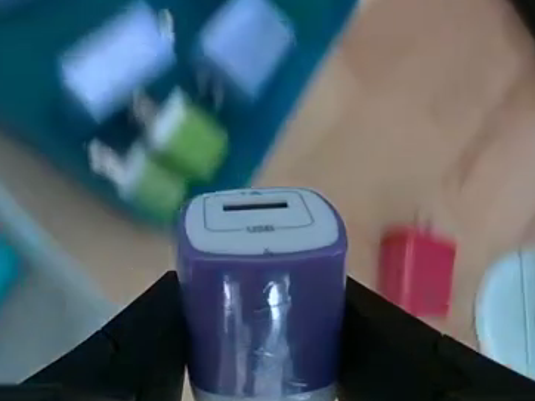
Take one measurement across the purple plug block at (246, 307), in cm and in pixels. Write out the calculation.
True size ~ 2.8 cm
Edges: (183, 307), (345, 307)
Apparent size = 345 - 183 = 162 px
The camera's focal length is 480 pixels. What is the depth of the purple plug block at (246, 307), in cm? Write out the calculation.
Distance from the camera = focal length * true size / apparent size = 480 * 2.8 / 162 = 8.3 cm
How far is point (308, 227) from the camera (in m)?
0.087
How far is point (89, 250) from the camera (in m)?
0.261
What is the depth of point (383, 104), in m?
0.357
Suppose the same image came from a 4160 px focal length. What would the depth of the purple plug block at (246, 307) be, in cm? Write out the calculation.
Distance from the camera = focal length * true size / apparent size = 4160 * 2.8 / 162 = 71.9 cm
